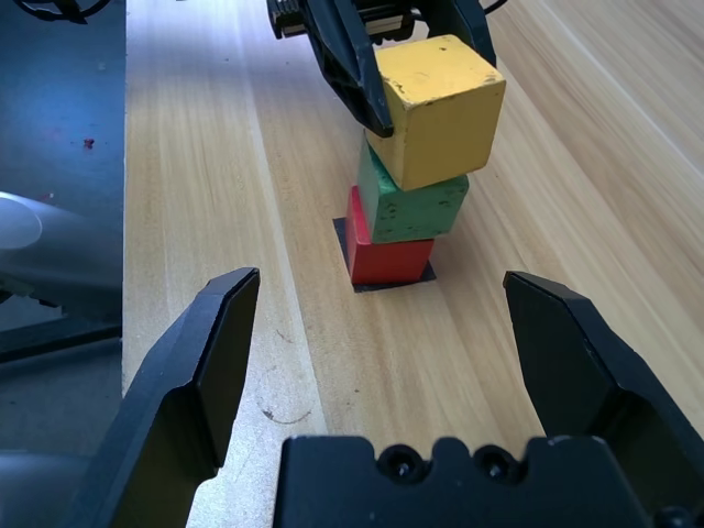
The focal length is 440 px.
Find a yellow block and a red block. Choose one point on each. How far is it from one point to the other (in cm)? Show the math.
Yellow block: pixel (443, 90), depth ≈ 15.3 cm
Red block: pixel (375, 263), depth ≈ 22.1 cm
Offset in the image plane ≈ 6.4 cm
Depth offset = 22.1 − 15.3 = 6.8 cm
Distance = √(offset in the image plane² + depth offset²) = √(6.4² + 6.8²) = 9.3 cm
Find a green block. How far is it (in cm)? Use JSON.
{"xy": [421, 213], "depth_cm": 19.0}
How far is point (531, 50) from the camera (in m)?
0.376
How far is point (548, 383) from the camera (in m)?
0.108
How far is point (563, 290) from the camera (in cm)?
10.8
